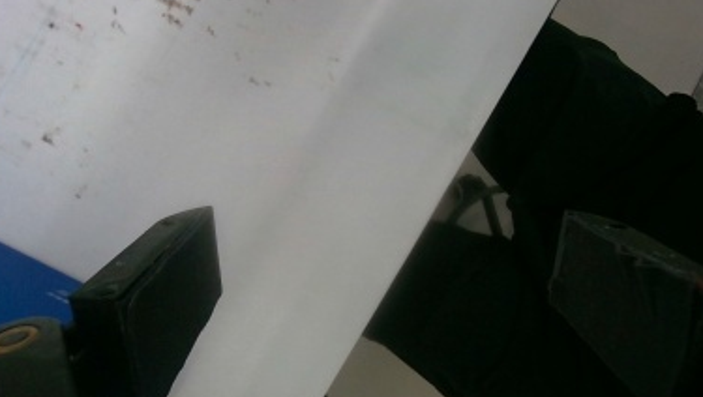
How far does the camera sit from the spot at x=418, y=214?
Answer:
12.3 inches
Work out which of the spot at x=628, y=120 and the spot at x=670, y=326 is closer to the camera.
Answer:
the spot at x=670, y=326
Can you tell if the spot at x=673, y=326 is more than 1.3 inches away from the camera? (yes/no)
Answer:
yes
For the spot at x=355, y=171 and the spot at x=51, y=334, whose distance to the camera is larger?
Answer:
the spot at x=355, y=171
